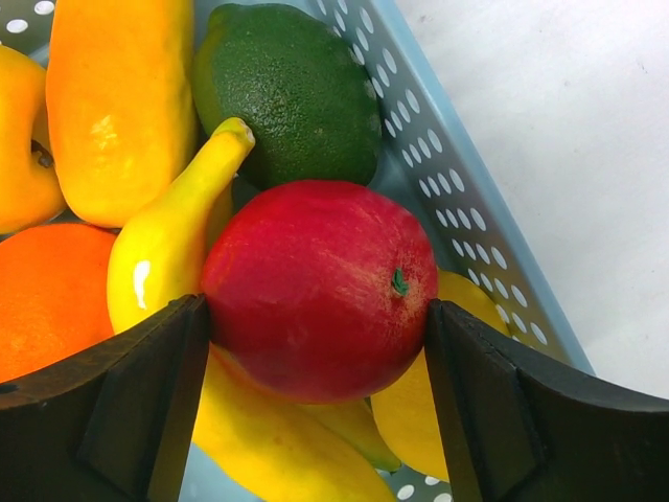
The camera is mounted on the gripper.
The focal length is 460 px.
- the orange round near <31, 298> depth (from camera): 16 cm.
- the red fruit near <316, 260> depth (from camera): 13 cm.
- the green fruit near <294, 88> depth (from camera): 16 cm.
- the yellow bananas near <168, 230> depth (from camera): 15 cm.
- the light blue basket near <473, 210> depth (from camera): 15 cm.
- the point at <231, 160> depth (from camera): 15 cm.
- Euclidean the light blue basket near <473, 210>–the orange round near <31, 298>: 16 cm.
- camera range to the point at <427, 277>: 14 cm.
